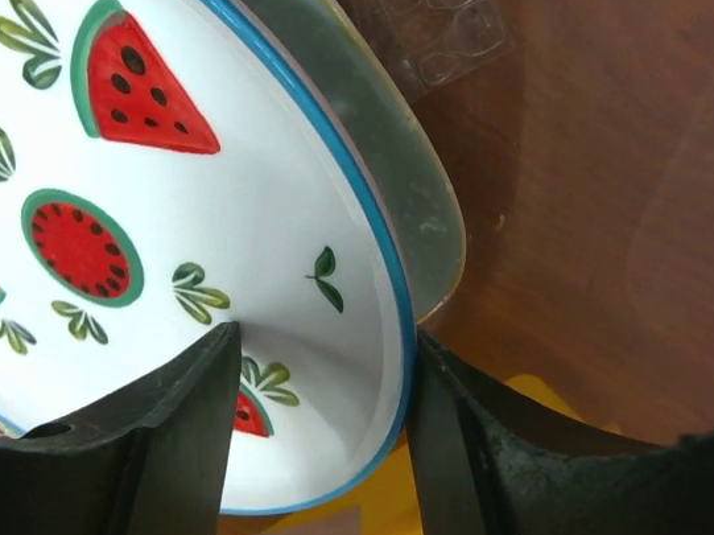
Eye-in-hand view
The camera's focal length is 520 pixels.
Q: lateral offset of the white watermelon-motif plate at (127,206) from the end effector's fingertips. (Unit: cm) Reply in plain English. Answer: Measured left/right from the fingertips, the white watermelon-motif plate at (127,206) sits 5cm left.
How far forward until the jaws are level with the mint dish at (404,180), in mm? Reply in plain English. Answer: The remaining forward travel before the fingers are even with the mint dish at (404,180) is 32mm.
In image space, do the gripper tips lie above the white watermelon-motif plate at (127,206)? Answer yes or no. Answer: No.
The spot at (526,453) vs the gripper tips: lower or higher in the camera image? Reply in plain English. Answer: The spot at (526,453) is lower in the camera image.
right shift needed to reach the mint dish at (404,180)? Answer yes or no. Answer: Yes
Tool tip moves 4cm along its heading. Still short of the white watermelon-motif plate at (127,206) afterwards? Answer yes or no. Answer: No
